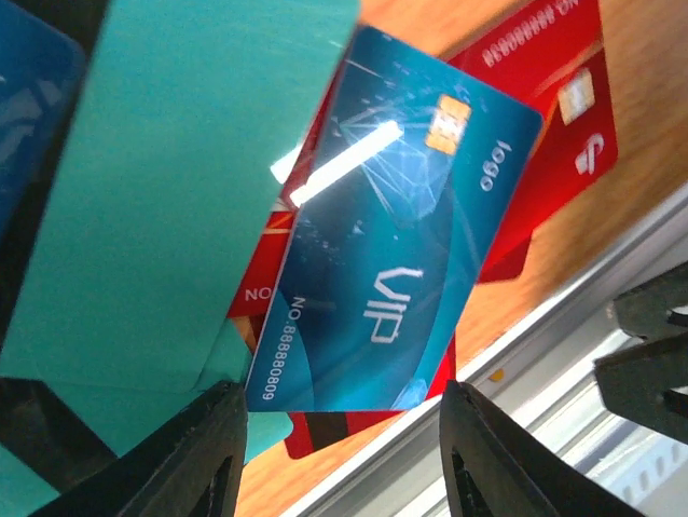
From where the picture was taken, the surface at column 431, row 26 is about 8.4cm away.
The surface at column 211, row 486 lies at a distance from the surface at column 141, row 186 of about 5.7cm.
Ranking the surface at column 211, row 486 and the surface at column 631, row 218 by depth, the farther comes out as the surface at column 631, row 218.
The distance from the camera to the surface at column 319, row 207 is 8.6cm.
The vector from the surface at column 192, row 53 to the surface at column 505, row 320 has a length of 10.8cm.
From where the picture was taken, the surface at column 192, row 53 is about 6.6cm away.
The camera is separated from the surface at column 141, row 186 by 7.0cm.
